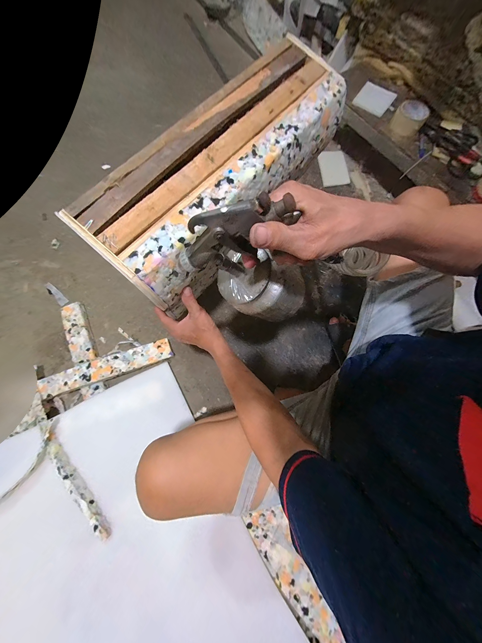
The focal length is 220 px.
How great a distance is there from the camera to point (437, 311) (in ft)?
1.384

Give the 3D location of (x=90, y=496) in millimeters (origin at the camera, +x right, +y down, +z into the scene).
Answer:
(-338, 393, 492)

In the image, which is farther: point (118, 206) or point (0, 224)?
point (0, 224)

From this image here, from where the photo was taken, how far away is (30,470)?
0.500m

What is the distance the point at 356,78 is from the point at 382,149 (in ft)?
1.246

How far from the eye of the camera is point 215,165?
336 millimetres

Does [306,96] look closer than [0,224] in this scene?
Yes

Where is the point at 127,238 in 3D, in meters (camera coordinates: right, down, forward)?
(-0.157, -0.116, 0.304)

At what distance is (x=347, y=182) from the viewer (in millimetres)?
905

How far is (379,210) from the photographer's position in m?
0.201

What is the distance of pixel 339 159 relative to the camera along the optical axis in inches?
35.88

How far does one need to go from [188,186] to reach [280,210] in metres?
0.209

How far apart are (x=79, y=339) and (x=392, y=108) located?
4.374 ft

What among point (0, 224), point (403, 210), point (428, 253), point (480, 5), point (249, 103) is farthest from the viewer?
point (0, 224)

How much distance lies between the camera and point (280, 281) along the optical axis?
29.2 centimetres

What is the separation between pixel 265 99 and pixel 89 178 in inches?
35.46

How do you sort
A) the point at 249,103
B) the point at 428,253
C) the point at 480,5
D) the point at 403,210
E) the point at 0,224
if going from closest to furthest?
the point at 403,210 → the point at 428,253 → the point at 249,103 → the point at 480,5 → the point at 0,224

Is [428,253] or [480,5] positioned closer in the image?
[428,253]

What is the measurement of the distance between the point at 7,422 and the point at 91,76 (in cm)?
159.3

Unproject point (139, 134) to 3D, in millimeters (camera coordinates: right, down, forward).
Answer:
(-444, -820, 962)

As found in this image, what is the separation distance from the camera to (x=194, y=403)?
0.658 m

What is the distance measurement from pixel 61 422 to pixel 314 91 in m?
0.914

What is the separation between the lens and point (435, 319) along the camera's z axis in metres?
0.426
